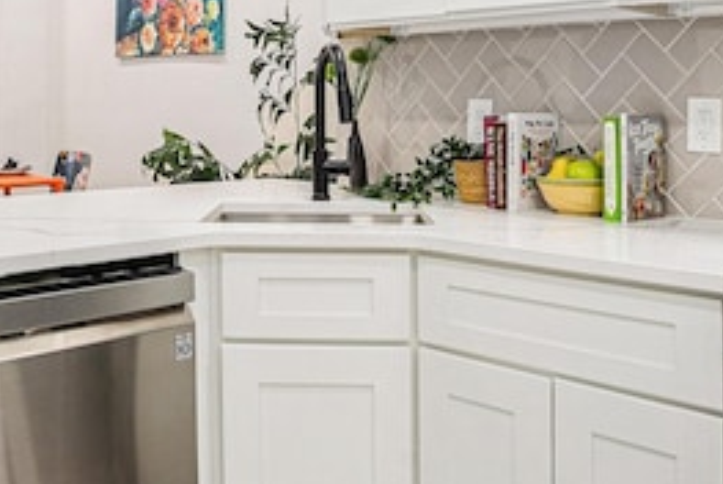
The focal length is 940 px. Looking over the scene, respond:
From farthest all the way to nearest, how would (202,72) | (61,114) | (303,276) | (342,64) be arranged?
(61,114) → (202,72) → (342,64) → (303,276)

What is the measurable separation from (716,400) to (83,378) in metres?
1.09

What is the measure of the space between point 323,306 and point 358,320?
8 centimetres

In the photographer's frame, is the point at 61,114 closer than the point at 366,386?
No

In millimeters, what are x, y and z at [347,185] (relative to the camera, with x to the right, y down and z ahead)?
(-47, -184, 2982)

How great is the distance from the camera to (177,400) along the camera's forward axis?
1921 millimetres

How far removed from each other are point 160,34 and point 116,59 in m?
0.61

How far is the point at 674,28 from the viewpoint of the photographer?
2216mm

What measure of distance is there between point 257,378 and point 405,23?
3.25 feet

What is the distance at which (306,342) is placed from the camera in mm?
1991

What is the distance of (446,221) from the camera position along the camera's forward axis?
218cm

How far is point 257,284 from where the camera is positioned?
1.97m

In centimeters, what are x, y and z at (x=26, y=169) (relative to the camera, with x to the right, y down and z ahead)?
(-230, -50, 627)

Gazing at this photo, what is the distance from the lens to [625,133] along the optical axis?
215cm

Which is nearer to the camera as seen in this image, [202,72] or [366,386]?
[366,386]

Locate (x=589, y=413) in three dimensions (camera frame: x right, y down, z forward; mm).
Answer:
(399, 296, 1739)

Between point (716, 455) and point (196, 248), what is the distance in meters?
1.02

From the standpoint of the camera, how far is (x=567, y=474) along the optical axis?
179cm

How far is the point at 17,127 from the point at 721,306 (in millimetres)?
5883

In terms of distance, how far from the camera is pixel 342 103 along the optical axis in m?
2.51

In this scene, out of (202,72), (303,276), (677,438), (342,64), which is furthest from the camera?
(202,72)

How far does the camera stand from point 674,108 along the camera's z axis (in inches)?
88.2

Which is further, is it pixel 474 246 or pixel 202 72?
pixel 202 72
